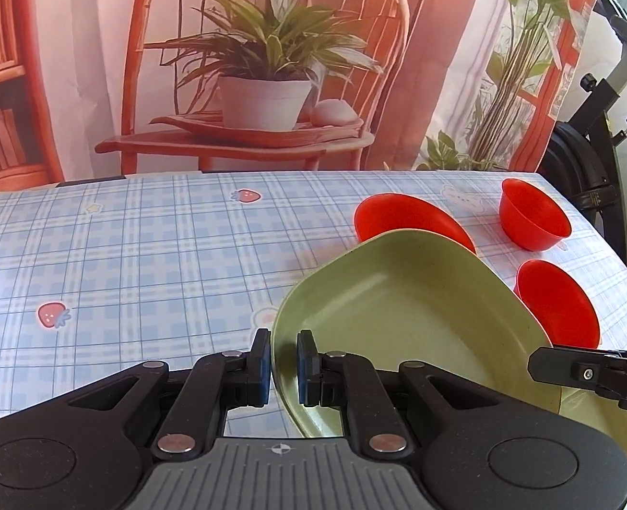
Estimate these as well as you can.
Q: What is the depth value of the worktop at [121, 264], in cm? Roughly is fine. Reply in plain English.
A: The camera's distance to the worktop at [121, 264] comes out to 27 centimeters.
Q: From this vantage point, how far off is the surface at [336, 177], in cm? Roughly is fine. Reply in plain English.
A: The surface at [336, 177] has a depth from the camera of 43 centimeters.
Q: Compute the depth of the surface at [338, 65] in camera coordinates. Report lengths in cm. Roughly is fine. Reply in plain English.
A: In this image, the depth of the surface at [338, 65] is roughly 48 centimeters.
